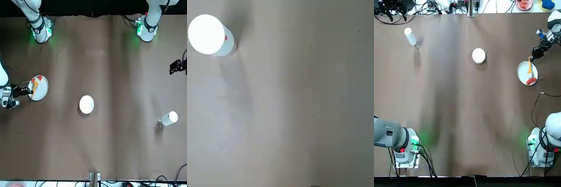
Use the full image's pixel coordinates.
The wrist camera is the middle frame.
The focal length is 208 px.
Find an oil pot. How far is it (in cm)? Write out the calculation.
Position in the image: (208, 35)
Edges: (197, 51), (222, 24)
Size in the image = √((222 - 197)² + (51 - 24)²) = 37 px
Actual size ≈ 6.0 cm
Depth = focal length · actual size / size in the image = 208 · 6.0 / 37 = 33.7 cm
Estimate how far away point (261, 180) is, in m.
0.601
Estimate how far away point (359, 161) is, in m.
0.585
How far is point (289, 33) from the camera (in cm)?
49.3
